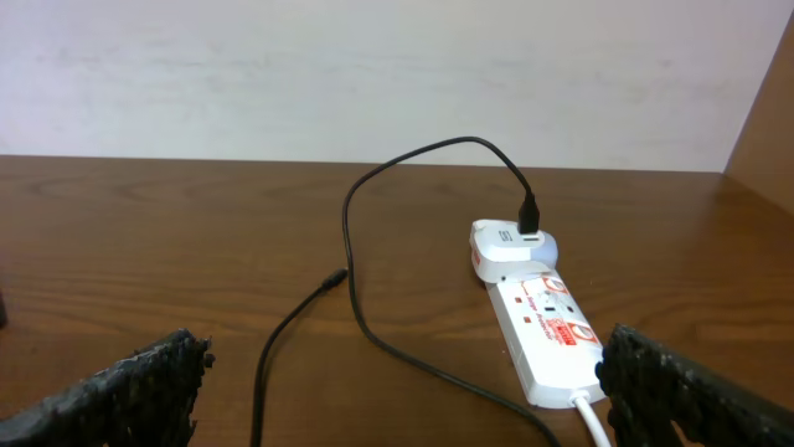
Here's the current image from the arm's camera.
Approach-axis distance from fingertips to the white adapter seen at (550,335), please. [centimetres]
15.8cm along the approach axis.
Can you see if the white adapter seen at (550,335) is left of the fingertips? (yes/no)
no
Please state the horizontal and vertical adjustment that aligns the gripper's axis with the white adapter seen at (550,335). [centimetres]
You'd move 11.2cm to the right and 12.4cm down.
